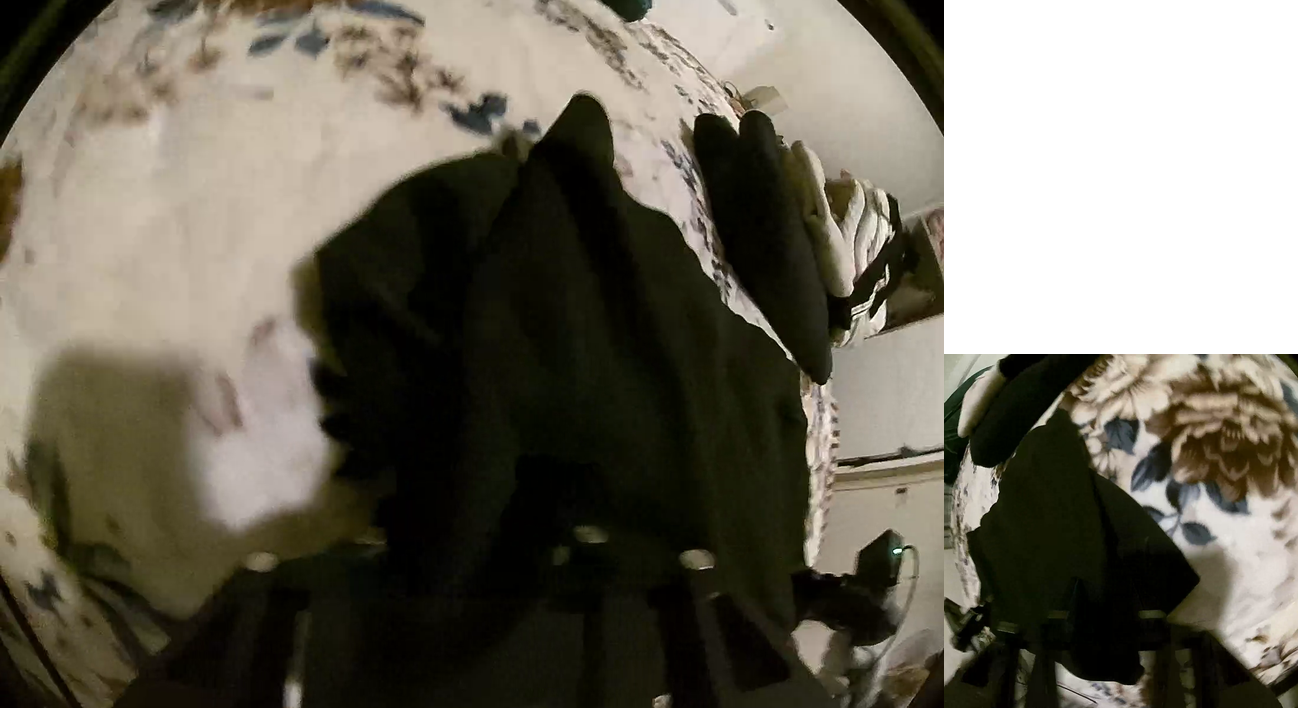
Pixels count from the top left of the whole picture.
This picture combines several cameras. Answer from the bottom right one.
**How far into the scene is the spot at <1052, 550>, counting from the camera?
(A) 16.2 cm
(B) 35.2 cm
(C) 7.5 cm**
A

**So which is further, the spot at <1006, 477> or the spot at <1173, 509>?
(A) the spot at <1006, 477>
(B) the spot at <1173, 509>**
A

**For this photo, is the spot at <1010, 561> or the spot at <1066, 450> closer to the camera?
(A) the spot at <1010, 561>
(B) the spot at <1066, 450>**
B

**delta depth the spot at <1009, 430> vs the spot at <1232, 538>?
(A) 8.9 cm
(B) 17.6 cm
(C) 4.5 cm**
A

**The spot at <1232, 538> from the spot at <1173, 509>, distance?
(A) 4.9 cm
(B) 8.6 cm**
A

